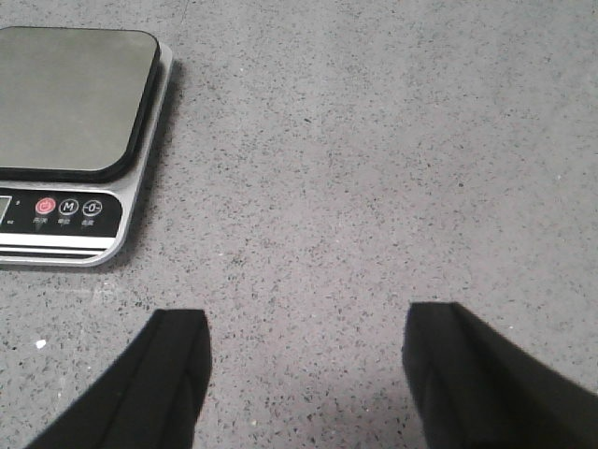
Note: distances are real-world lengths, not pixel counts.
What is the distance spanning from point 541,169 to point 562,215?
4.1cm

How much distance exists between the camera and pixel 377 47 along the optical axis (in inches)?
16.63

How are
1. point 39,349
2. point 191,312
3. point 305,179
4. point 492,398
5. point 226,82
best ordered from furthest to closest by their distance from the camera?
1. point 226,82
2. point 305,179
3. point 39,349
4. point 191,312
5. point 492,398

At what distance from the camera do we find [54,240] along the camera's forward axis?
278mm

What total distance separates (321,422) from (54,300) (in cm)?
17.3

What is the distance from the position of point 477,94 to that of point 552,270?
0.545 feet

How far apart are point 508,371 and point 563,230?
0.282m

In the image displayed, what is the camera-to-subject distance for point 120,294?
11.12 inches

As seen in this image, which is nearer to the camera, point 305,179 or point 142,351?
point 142,351

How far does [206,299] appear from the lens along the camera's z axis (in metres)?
0.281

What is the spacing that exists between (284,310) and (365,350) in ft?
0.174

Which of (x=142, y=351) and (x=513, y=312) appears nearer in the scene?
(x=142, y=351)

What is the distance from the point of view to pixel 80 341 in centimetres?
26.6

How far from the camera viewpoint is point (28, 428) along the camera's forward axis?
0.240m

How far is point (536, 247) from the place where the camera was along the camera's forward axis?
1.009ft

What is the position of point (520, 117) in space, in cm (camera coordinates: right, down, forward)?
(18.2, -7.8, 37.6)

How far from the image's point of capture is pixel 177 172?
335 mm

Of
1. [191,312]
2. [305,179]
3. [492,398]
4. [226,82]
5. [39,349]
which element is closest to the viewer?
[492,398]

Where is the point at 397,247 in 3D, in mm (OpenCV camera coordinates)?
(67, 22, 305)

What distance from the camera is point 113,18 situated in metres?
0.437

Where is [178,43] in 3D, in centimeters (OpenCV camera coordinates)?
(-10.6, -15.4, 41.8)

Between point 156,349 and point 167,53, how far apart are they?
336 millimetres

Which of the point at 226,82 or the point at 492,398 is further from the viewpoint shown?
the point at 226,82
